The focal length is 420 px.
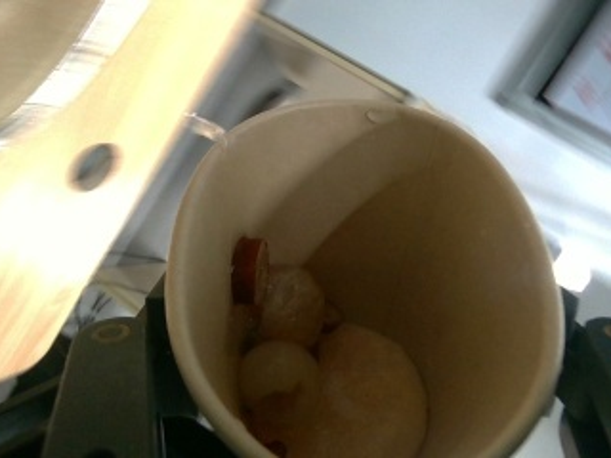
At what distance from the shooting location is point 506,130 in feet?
4.29

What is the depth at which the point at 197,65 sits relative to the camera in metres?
0.40

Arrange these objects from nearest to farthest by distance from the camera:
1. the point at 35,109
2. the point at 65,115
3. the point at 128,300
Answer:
the point at 35,109
the point at 65,115
the point at 128,300

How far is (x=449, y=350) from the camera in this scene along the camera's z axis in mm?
113

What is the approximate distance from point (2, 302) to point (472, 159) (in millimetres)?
408

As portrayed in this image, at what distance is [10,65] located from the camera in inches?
4.85

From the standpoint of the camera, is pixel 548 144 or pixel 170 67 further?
pixel 548 144

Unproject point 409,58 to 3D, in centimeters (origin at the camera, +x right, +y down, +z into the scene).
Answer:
(34.3, -56.4, 136.2)

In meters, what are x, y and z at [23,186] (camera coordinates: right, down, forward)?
(-0.209, -0.032, 0.306)

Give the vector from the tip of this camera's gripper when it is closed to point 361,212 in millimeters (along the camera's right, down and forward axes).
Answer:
(9, -12, 23)

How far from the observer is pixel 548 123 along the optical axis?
1255 mm

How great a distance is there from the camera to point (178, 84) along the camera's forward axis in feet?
1.29

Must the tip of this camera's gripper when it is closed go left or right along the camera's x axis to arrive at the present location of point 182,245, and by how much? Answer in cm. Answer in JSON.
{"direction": "left", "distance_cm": 3.2}

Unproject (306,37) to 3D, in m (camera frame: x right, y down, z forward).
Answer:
(0.004, -0.670, 1.443)

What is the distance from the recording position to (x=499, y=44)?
1.30 metres

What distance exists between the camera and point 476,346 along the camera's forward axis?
9.5 cm

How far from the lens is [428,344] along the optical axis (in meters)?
0.13

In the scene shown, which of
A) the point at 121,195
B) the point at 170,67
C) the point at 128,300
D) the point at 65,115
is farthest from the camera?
the point at 128,300

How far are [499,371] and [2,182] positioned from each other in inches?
12.95

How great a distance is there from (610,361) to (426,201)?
2.48 inches

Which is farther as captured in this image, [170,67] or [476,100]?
[476,100]

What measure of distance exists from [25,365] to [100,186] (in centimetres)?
22.8

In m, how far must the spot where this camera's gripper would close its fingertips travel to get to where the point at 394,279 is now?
0.04

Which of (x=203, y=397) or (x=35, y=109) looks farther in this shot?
(x=35, y=109)

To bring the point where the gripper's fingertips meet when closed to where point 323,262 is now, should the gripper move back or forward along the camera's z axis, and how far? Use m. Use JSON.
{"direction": "forward", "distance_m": 0.038}

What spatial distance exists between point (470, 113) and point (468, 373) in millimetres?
1390

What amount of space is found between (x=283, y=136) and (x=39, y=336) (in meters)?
0.45
